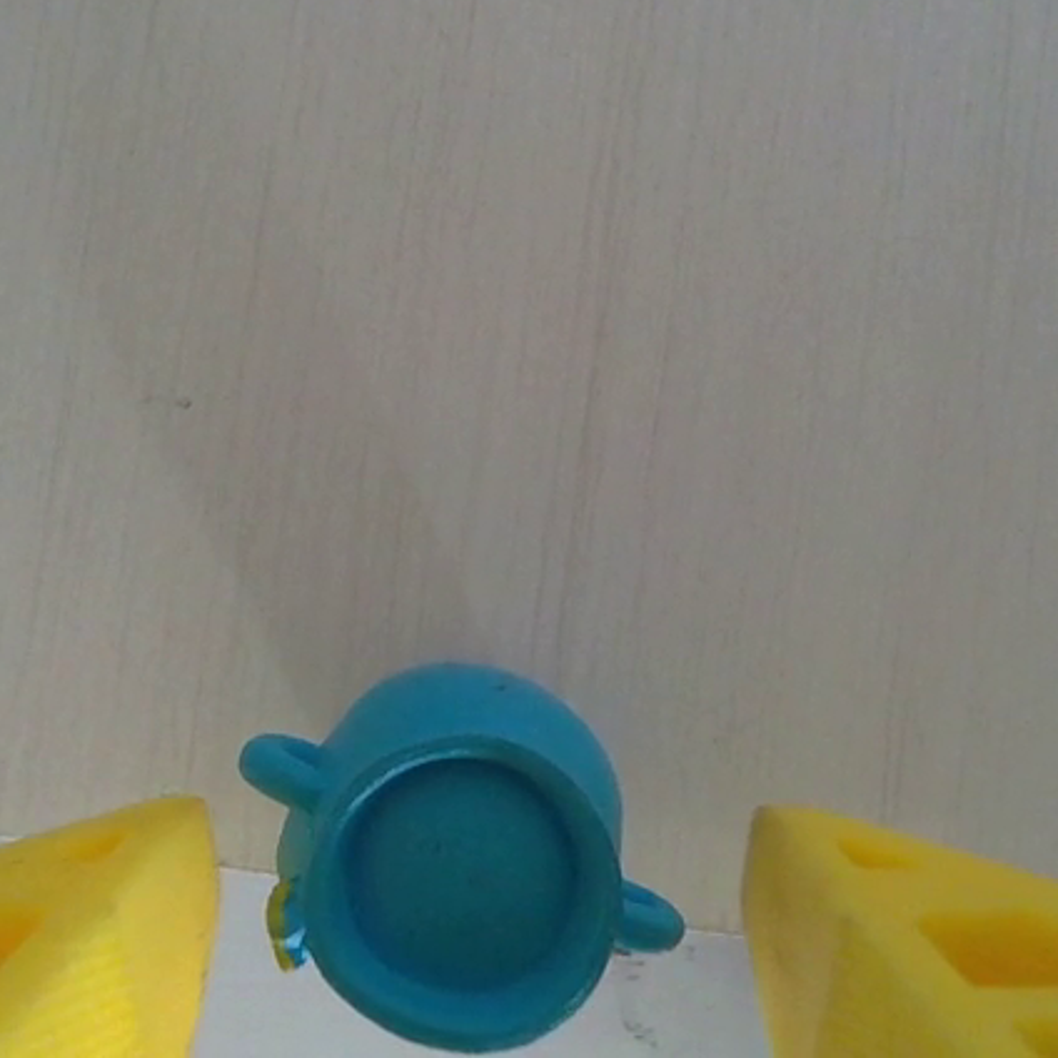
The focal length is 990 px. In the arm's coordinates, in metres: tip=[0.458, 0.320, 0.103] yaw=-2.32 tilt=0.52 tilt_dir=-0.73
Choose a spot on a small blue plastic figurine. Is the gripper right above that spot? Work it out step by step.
Small blue plastic figurine: at (455, 894)
Going straight down, the gripper lands at: (479, 846)
Error right in the image ≈ -0.001 m
Error up in the image ≈ 0.003 m
Image right, in the arm's axes = (cos(yaw), sin(yaw)) = (cos(-2.32), sin(-2.32)) = (-0.681, -0.732)
Image up, in the arm's axes = (-sin(yaw), cos(yaw)) = (0.732, -0.681)
Move = error right × image right + error up × image up = -0.001 × (-0.681, -0.732) + 0.003 × (0.732, -0.681) = (0.003, -0.001) m
New position = tip + move = (0.458, 0.320) + (0.003, -0.001) = (0.461, 0.319) m
Distance to move = √(0.003² + (-0.001)²) = 0.003 m
Lined up (within 0.02 m)? 0.003 < 0.02, so yes
